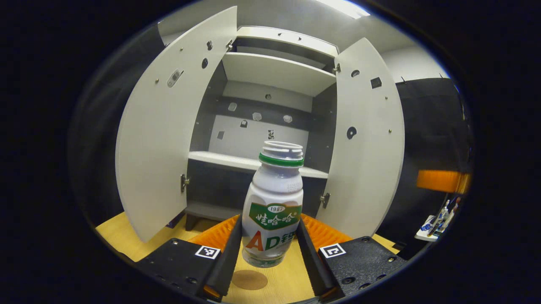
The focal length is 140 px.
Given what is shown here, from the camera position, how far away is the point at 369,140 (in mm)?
275

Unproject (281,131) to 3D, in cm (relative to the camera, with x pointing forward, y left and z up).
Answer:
(67.7, -6.3, 13.3)

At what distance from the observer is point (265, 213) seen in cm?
9.1

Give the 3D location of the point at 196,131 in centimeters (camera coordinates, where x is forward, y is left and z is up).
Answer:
(40.5, 24.5, 8.7)

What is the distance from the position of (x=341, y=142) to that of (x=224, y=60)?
22.83 inches

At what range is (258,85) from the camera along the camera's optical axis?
0.633 metres

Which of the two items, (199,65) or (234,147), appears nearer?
(199,65)

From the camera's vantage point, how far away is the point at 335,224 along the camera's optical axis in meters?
0.320

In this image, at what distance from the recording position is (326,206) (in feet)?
1.297

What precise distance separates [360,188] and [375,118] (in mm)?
207

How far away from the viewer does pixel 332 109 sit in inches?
18.59

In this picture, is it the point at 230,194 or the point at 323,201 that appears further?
the point at 230,194

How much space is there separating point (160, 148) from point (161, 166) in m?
0.043

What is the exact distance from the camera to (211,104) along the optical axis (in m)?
0.492

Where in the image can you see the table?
(291, 283)

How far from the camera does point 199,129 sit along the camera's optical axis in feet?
1.410

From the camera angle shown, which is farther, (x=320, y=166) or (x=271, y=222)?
(x=320, y=166)

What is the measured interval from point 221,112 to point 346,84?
22.67 inches
